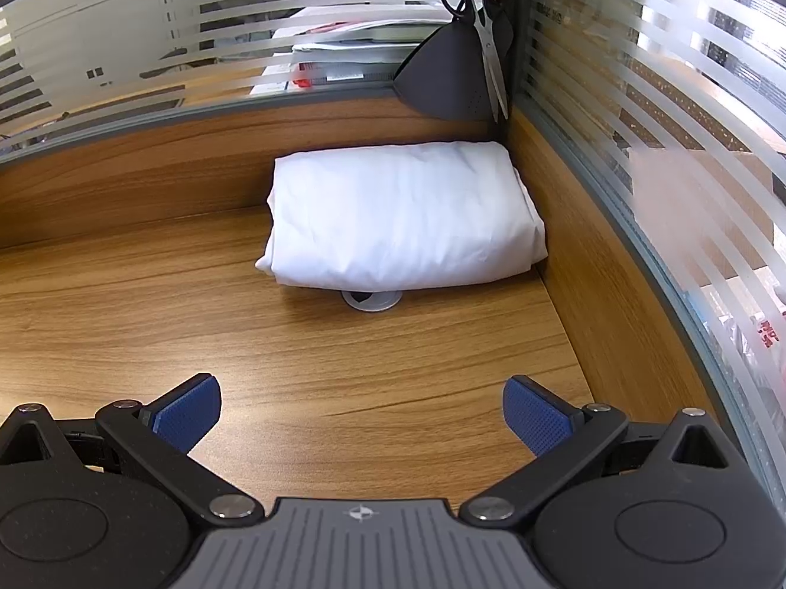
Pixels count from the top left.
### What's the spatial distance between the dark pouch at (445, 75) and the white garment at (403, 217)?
15.2 cm

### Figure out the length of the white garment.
23.4 cm

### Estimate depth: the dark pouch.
39.7 cm

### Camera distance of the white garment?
38.4 cm

